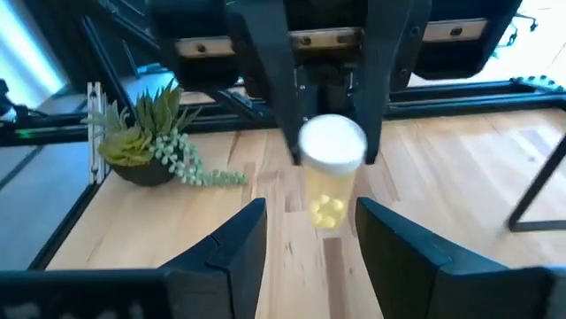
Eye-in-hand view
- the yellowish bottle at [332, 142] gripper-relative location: right: 7 mm, then up: 22 mm, then forward: 13 mm
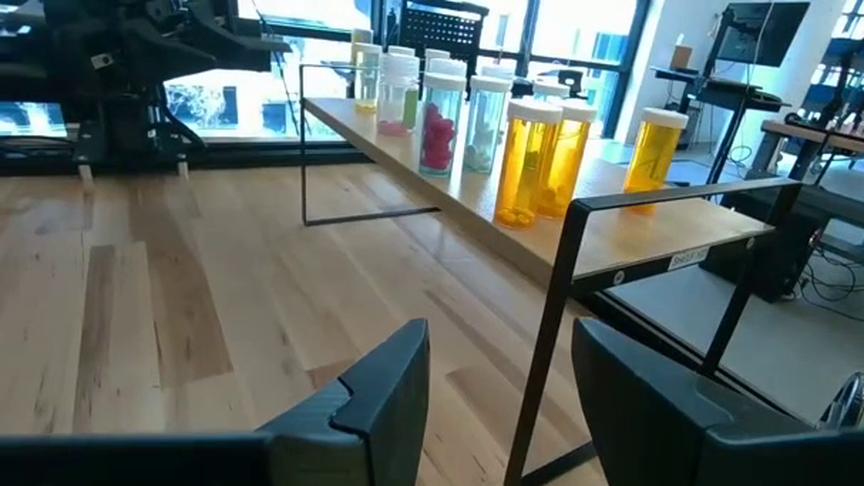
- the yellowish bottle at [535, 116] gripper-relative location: right: 24 mm, then up: 41 mm, then forward: 139 mm
